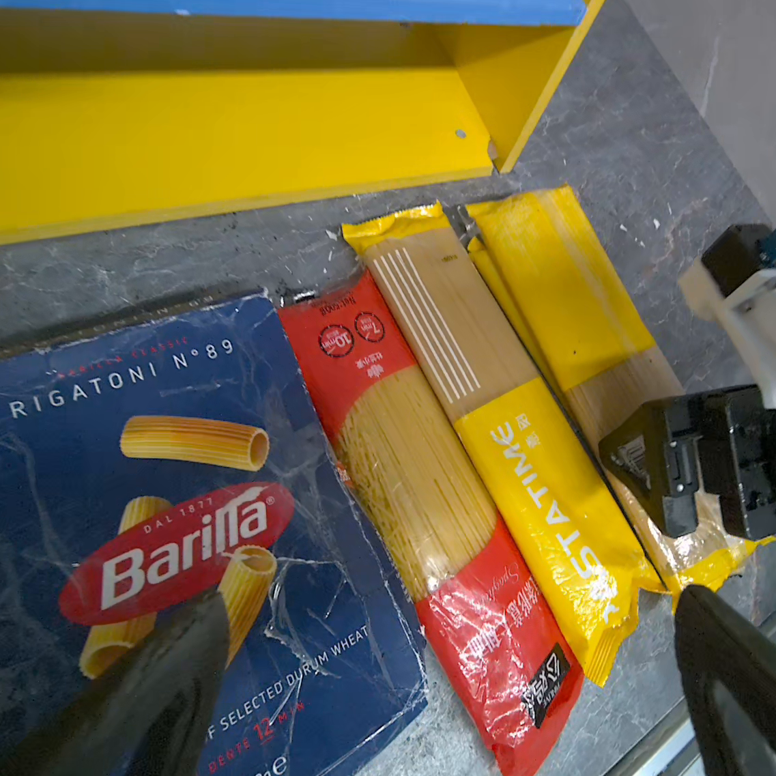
> If the camera pans left, does the rigatoni pack at x=117, y=467 leave the frame later or earlier than whatever is at the centre right now?
1) earlier
2) later
2)
> In a left-to-right scan of the image, is the PASTATIME bag at x=536, y=481 met after or before the midpoint?
1) after
2) before
1)
> Which way, right or left, would I slide the gripper in a photo edit to move it toward the rigatoni pack at x=117, y=467?
1) right
2) left
2)
